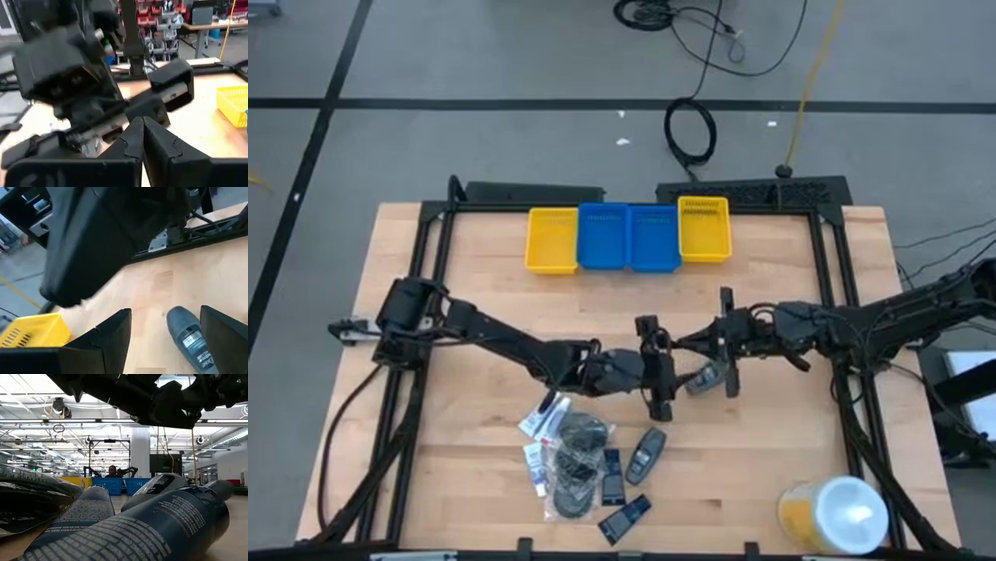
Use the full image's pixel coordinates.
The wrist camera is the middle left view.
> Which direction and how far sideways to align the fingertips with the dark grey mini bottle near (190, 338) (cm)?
4.1 cm right
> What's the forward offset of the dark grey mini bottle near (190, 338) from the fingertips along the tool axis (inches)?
2.9 in
